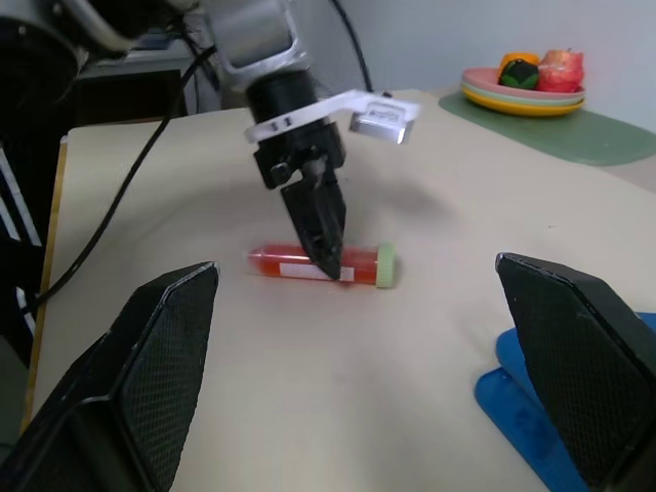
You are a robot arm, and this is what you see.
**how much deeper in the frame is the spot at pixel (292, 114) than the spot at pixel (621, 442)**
19.8 cm

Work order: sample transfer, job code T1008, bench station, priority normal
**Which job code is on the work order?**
T1008

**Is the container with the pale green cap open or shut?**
Shut, cap on

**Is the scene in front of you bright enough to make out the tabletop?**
Yes, it's well lit

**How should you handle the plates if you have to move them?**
Keep them level so nothing rolls off

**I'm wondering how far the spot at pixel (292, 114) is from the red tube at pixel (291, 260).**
10.7 cm

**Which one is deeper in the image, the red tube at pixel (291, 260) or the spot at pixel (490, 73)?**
the spot at pixel (490, 73)

